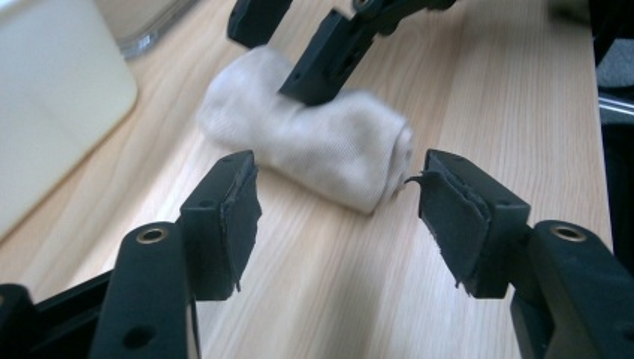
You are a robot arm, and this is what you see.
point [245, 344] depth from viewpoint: 12.4 centimeters.
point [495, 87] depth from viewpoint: 19.4 centimeters.
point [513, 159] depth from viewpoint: 16.7 centimeters.
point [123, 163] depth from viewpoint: 17.1 centimeters.
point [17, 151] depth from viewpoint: 13.7 centimeters.
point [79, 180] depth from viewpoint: 16.5 centimeters.
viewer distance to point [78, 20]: 14.2 centimeters.
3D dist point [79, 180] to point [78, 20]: 7.6 centimeters.
